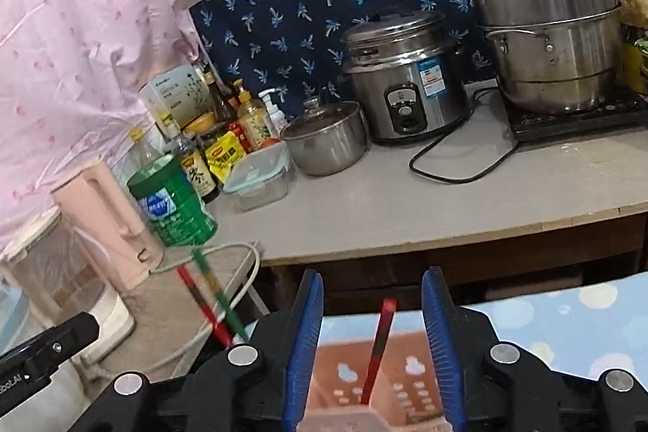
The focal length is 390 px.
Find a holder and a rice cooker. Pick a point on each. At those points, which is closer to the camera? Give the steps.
Holder: at (370, 417), depth ≈ 22.9 cm
Rice cooker: at (405, 79), depth ≈ 75.7 cm
Compare the depths: 22.9 < 75.7
Closer: holder
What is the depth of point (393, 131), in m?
0.819
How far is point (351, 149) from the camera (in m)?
0.843
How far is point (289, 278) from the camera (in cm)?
66.5
